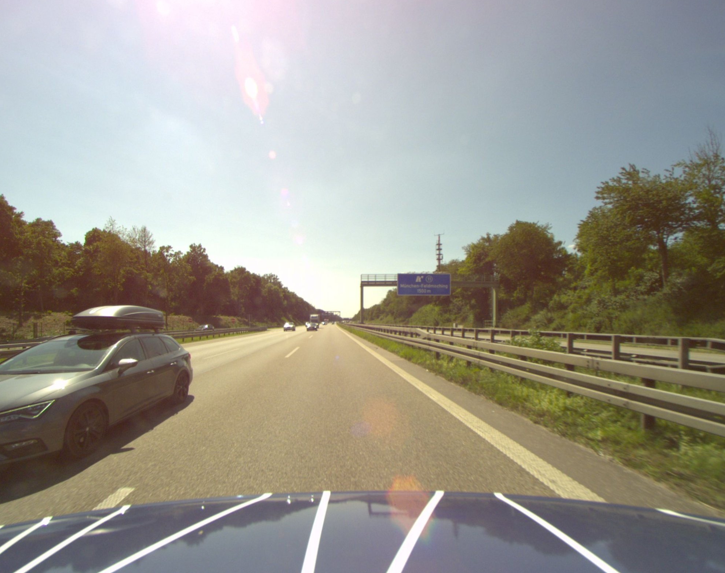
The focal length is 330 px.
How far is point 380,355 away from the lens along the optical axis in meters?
15.3

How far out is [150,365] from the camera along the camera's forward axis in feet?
17.1

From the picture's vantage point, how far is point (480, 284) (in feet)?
173

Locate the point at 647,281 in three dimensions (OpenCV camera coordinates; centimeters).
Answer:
(2641, -19, 3475)

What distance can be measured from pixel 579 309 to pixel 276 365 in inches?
1551

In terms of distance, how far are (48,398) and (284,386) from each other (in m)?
5.41

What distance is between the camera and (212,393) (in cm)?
755

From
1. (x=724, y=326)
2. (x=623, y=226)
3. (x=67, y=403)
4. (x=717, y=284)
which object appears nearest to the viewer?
(x=67, y=403)

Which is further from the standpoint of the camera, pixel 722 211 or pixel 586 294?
pixel 586 294

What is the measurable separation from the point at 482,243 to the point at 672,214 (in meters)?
34.9

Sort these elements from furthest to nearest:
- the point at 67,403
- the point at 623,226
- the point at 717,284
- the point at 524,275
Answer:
the point at 524,275 > the point at 623,226 > the point at 717,284 > the point at 67,403

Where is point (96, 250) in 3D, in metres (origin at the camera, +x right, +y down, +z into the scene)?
(-45.99, -6.31, 53.96)

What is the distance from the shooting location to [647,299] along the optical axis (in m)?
34.0

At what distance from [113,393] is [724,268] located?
3631 cm

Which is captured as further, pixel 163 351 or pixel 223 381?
pixel 223 381

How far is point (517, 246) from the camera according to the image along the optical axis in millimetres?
52524

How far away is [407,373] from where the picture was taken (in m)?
10.1

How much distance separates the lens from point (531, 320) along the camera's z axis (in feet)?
159

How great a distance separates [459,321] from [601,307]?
123 ft

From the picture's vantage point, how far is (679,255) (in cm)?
5804

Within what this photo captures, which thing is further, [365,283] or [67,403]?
[365,283]

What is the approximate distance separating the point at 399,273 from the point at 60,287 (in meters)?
57.9

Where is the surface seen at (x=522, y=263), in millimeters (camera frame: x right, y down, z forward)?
(23001, -2953, 52511)
